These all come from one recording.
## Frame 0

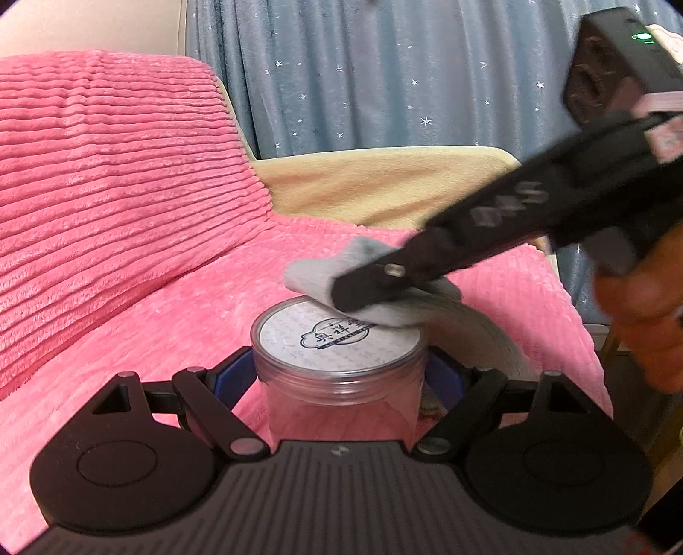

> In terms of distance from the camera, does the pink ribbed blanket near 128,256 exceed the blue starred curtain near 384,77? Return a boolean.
False
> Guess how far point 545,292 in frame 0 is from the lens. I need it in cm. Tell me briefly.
The depth of point 545,292 in frame 0 is 32.0 cm.
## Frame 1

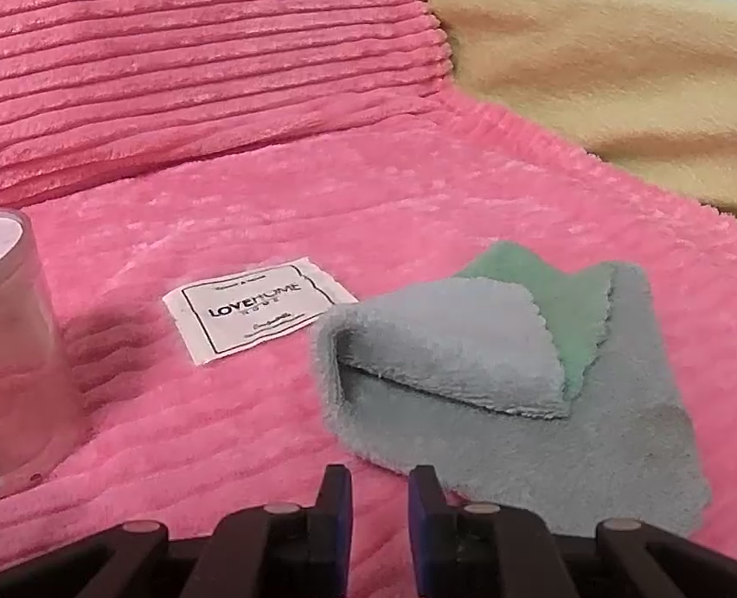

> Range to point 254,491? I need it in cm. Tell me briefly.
Point 254,491 is at a depth of 21.0 cm.
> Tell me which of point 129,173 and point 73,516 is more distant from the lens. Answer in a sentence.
Ranking point 129,173 and point 73,516 by depth, the farther comes out as point 129,173.
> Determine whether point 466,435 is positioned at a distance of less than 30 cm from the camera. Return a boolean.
True
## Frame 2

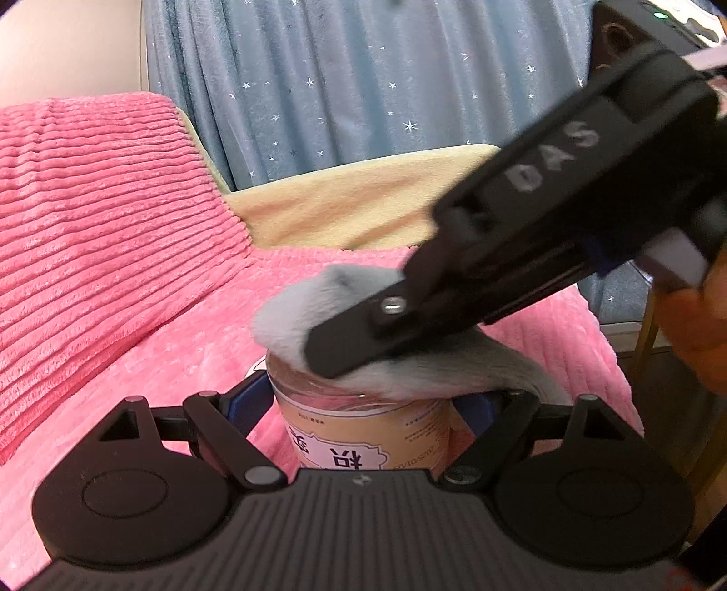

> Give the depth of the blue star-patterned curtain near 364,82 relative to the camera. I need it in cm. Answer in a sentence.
Relative to the camera, the blue star-patterned curtain near 364,82 sits at a depth of 60.9 cm.
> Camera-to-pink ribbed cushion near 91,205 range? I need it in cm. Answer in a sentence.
The distance from the camera to the pink ribbed cushion near 91,205 is 33.1 cm.
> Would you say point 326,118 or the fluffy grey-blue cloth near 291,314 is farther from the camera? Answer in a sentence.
In terms of distance to the camera, between point 326,118 and the fluffy grey-blue cloth near 291,314 the larger belongs to point 326,118.
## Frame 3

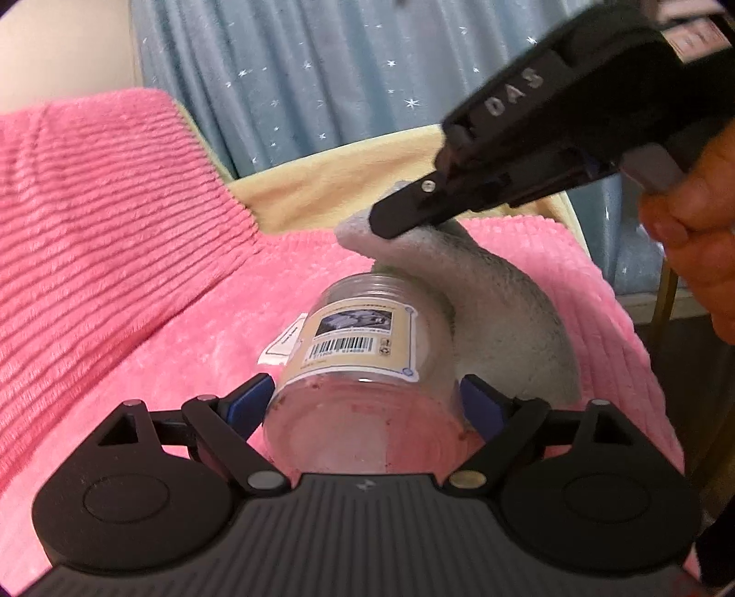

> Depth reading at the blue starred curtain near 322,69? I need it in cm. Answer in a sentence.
From where the picture was taken, the blue starred curtain near 322,69 is about 61.0 cm away.
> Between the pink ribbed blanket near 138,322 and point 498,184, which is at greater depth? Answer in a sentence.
Between the pink ribbed blanket near 138,322 and point 498,184, the more distant from the lens is the pink ribbed blanket near 138,322.
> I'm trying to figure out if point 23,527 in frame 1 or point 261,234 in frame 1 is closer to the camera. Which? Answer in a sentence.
Measured from the camera, the closer of point 23,527 in frame 1 and point 261,234 in frame 1 is point 23,527 in frame 1.
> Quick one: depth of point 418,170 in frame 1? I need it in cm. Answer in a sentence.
Point 418,170 in frame 1 has a depth from the camera of 49.1 cm.
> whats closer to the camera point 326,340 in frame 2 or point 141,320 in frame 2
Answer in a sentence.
Of point 326,340 in frame 2 and point 141,320 in frame 2, the lower depth value goes to point 326,340 in frame 2.
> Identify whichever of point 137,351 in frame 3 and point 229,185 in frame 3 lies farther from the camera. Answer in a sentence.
Of the two, point 137,351 in frame 3 and point 229,185 in frame 3, the farther is point 229,185 in frame 3.
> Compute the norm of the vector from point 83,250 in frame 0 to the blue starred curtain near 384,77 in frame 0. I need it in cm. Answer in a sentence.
Point 83,250 in frame 0 and the blue starred curtain near 384,77 in frame 0 are 69.3 cm apart.
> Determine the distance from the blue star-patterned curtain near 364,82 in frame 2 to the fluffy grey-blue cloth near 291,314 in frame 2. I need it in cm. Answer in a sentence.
The straight-line distance between the blue star-patterned curtain near 364,82 in frame 2 and the fluffy grey-blue cloth near 291,314 in frame 2 is 68.9 cm.
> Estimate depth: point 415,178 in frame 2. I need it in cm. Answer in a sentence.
From where the picture was taken, point 415,178 in frame 2 is about 51.1 cm away.
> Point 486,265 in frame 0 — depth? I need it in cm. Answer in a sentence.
The camera is separated from point 486,265 in frame 0 by 39.3 cm.
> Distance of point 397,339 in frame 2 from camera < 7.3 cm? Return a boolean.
False
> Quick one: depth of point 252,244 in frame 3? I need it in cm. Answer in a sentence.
The image puts point 252,244 in frame 3 at a depth of 62.6 cm.
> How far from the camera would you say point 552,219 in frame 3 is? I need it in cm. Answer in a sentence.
Looking through the camera, point 552,219 in frame 3 is about 43.6 cm away.
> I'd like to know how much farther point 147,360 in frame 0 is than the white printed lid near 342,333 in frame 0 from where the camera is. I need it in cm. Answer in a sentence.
Seen from the camera, point 147,360 in frame 0 lies further off than the white printed lid near 342,333 in frame 0 by about 12.4 cm.
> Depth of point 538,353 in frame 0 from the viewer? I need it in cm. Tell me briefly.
Point 538,353 in frame 0 is at a depth of 22.9 cm.
